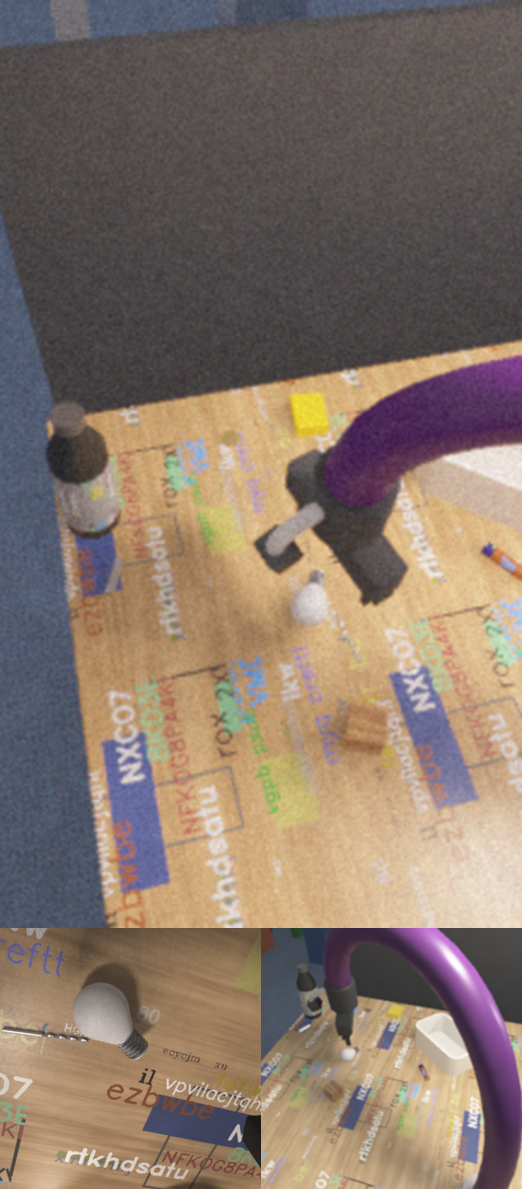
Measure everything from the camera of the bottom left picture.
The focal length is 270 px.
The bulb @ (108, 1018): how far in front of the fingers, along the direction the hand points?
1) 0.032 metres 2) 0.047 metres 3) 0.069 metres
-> 3
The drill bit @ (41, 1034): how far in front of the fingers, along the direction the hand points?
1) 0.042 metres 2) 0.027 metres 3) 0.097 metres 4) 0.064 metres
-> 3
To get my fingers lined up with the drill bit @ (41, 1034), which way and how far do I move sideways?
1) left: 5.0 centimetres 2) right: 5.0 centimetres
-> 1
